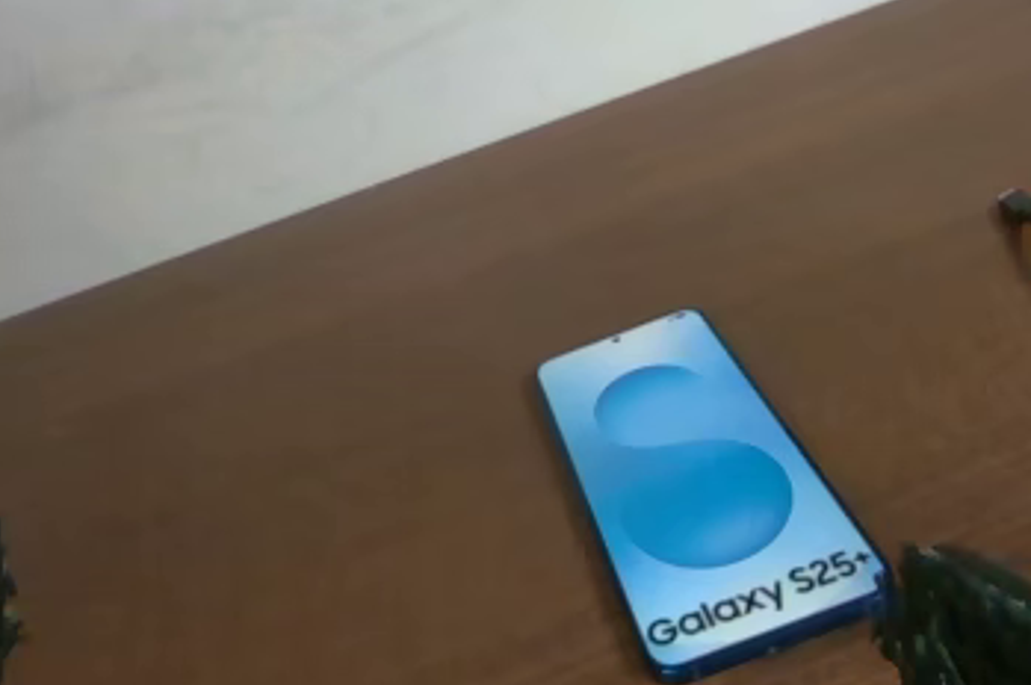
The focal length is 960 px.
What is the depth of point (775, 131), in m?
0.543
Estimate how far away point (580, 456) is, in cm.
35.9
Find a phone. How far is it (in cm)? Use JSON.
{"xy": [745, 556], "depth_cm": 29.6}
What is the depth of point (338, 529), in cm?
37.2
